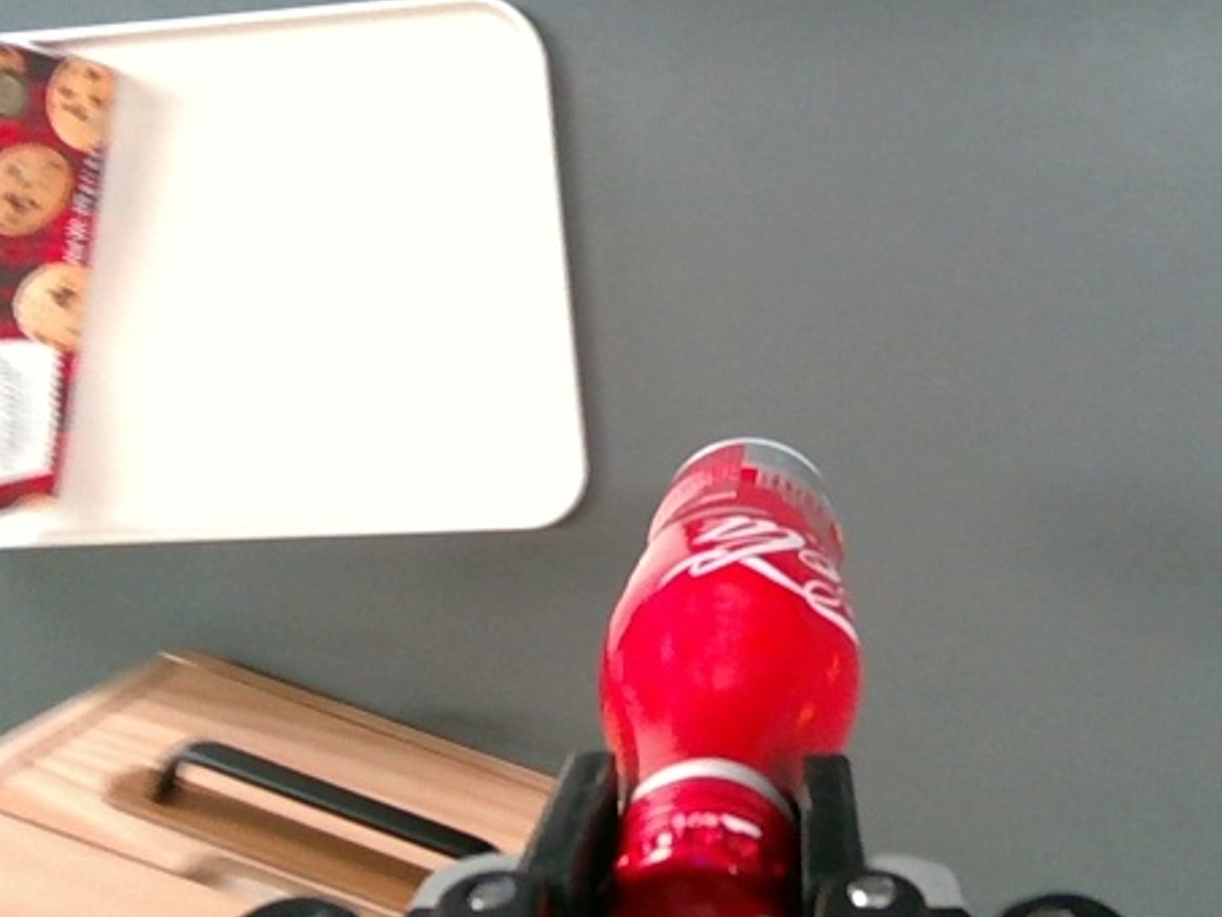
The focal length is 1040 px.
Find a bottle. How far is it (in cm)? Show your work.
Location: (732, 656)
Opposite edges: (605, 733), (845, 733)
Apparent size = 845 - 605 = 240 px
True size ≈ 4.3 cm
Depth = focal length × true size / apparent size = 1040 × 4.3 / 240 = 18.6 cm
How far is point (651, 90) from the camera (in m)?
0.517
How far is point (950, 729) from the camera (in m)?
0.563
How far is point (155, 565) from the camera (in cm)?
58.0
